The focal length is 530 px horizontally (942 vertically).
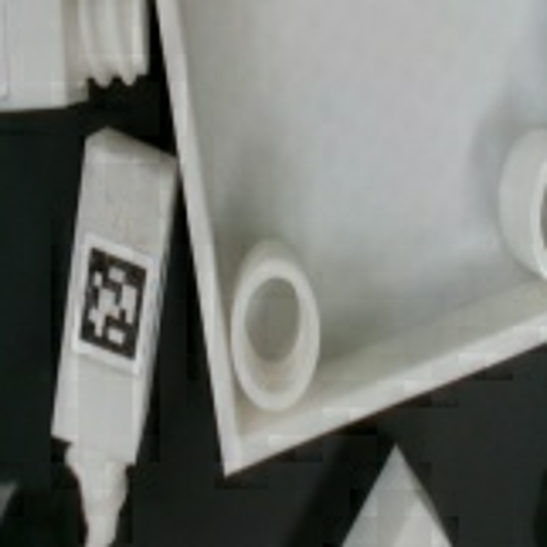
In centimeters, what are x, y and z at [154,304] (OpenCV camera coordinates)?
(-4.4, 0.6, 19.7)

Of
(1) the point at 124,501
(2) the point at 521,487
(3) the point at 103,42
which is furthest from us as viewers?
(2) the point at 521,487

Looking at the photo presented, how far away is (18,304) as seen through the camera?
8.60 inches

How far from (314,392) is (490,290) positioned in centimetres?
8.2

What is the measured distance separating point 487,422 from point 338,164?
95 mm

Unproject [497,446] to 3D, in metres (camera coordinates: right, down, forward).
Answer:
(0.100, 0.043, 0.242)

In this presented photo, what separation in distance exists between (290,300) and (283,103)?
0.152 ft

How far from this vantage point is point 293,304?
0.226 m

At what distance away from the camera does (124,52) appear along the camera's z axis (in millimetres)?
194

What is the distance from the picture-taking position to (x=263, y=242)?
8.63 inches

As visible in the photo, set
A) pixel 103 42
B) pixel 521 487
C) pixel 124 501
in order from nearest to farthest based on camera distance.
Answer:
1. pixel 103 42
2. pixel 124 501
3. pixel 521 487

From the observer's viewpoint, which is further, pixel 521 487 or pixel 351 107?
pixel 521 487

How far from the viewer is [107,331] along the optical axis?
0.197 meters

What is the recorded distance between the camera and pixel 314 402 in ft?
0.678

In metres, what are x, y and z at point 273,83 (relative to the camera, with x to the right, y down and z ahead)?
(0.000, -0.043, 0.214)

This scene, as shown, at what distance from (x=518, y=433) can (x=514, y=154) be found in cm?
7.2

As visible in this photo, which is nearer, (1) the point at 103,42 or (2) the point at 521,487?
(1) the point at 103,42

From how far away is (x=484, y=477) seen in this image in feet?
0.800

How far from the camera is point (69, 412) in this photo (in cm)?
20.0

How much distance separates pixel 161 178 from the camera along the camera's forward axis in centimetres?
19.2

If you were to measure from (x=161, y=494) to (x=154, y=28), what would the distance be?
0.110 meters

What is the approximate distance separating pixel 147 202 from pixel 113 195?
1.2 cm
